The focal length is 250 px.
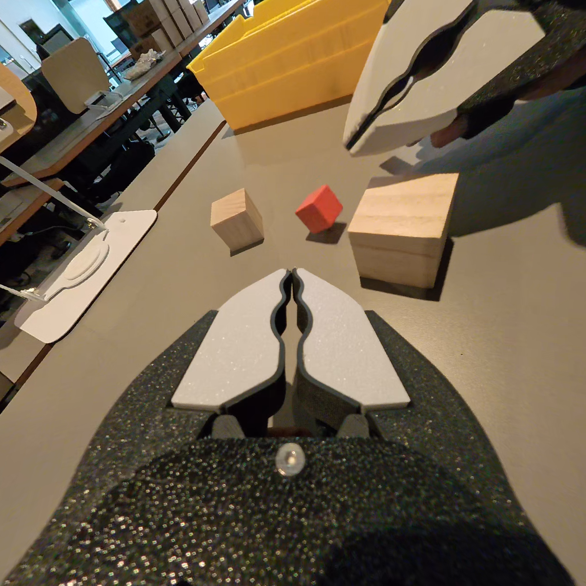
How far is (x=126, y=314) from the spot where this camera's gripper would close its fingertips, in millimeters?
232

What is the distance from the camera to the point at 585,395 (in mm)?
113

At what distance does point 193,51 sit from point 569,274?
2601 millimetres

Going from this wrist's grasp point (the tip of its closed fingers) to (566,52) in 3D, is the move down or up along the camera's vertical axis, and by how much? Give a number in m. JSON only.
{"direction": "up", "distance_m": 0.098}

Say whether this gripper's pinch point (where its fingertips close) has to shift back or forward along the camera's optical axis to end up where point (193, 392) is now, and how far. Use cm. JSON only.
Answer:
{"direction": "back", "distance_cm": 7.7}

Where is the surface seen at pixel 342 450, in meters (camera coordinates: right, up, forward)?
(0.010, -0.033, 0.052)

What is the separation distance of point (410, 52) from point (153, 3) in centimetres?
277.1

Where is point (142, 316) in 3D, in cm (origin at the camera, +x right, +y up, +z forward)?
(-16.2, -2.6, 26.4)

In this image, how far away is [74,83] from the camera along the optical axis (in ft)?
4.382

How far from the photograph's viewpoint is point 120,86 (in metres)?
1.824

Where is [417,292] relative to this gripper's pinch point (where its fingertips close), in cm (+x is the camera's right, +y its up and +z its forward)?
(8.5, -0.9, 2.3)

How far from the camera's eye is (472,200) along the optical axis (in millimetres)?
188

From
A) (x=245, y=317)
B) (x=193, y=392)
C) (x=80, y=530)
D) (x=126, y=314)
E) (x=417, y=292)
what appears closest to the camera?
(x=80, y=530)

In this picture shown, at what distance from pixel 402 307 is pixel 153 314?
23.9 centimetres

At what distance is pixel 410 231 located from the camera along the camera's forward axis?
5.26 inches

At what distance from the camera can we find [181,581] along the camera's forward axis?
1.43 inches

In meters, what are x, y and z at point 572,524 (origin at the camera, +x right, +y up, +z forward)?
(0.109, -0.090, 0.096)

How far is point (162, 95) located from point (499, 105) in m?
2.197

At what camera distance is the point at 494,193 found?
185 millimetres

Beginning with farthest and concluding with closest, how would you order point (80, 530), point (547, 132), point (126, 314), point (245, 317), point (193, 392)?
point (126, 314) → point (547, 132) → point (245, 317) → point (193, 392) → point (80, 530)

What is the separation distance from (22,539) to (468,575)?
0.296 metres

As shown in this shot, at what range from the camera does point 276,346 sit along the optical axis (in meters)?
0.081

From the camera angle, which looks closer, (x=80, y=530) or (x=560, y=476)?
(x=80, y=530)

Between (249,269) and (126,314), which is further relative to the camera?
(126,314)

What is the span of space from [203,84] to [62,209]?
202.0 cm

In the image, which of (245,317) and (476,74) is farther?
(476,74)

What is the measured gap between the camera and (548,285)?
0.141 metres
